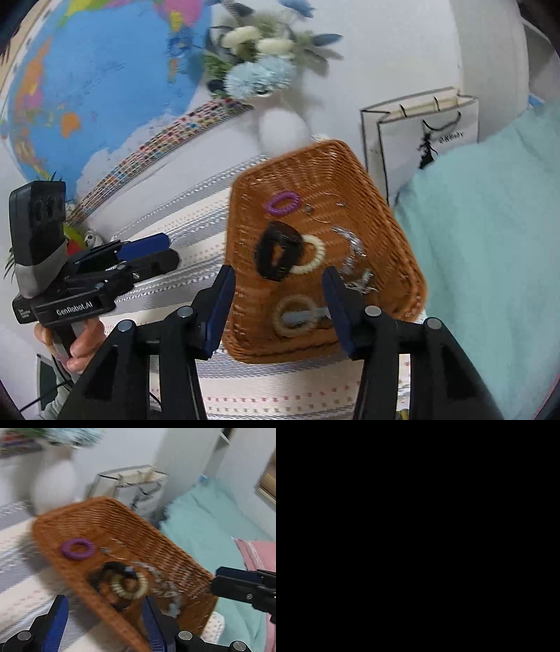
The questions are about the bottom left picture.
In the real scene, the wicker basket at (x=172, y=552) and pixel (x=221, y=619) are separated by 0.17 m, point to point.
In this photo, of pixel (x=144, y=510) and the wicker basket at (x=172, y=552), the one closer to the camera is the wicker basket at (x=172, y=552).
The camera is separated from pixel (x=233, y=504) by 0.92 m.
The actual distance between pixel (x=185, y=600) and pixel (x=116, y=470) is close to 0.46 m.
Looking through the camera, pixel (x=116, y=470) is about 0.59 m away.
